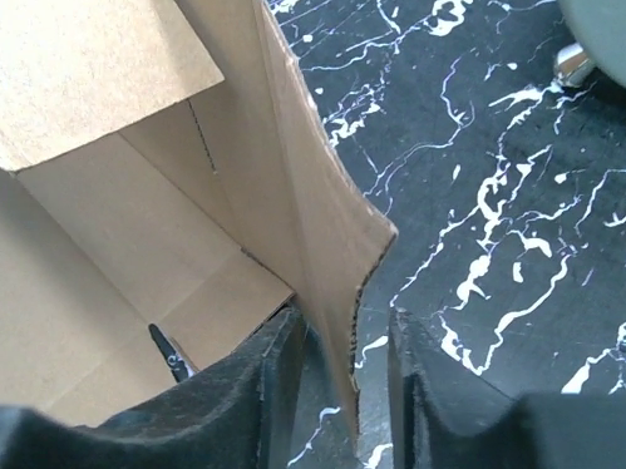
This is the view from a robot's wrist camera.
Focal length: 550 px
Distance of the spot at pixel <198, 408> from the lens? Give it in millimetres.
80
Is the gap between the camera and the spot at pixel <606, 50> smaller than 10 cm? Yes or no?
no
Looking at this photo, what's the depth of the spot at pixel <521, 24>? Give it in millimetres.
363
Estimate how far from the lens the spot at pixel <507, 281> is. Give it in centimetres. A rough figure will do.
27
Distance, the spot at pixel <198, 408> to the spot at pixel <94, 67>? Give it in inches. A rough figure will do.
3
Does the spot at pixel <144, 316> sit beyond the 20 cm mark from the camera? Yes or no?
yes
